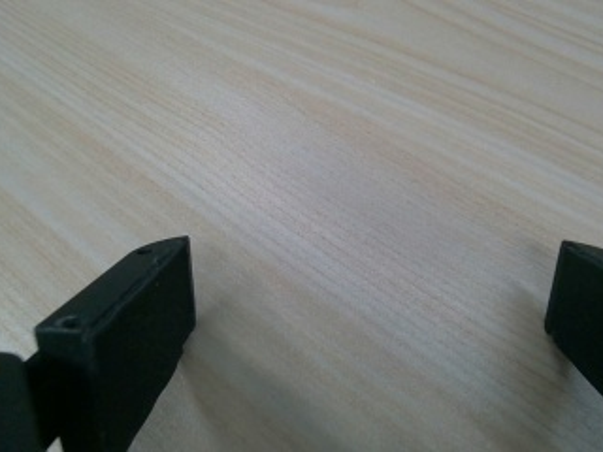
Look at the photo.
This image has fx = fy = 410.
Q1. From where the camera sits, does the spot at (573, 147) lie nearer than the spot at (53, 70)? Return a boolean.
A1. true

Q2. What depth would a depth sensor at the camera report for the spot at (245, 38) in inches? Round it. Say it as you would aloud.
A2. six inches

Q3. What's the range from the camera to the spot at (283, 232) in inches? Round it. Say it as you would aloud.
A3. four inches

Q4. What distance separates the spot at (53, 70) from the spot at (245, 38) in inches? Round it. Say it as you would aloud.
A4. three inches

